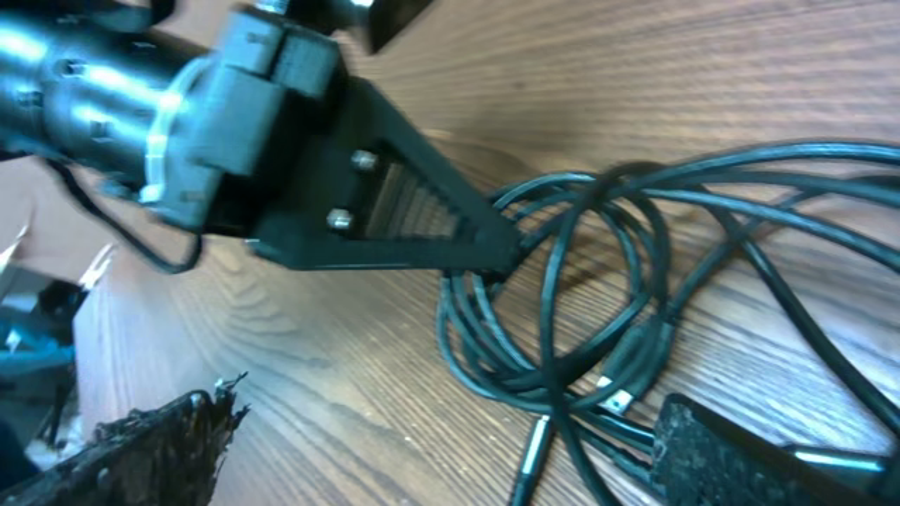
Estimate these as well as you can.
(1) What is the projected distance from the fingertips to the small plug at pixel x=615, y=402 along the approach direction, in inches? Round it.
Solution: ~2 inches
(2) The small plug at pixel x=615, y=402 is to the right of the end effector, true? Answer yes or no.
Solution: Yes
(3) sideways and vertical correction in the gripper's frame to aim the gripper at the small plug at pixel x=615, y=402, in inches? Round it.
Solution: 2 inches right; 2 inches down
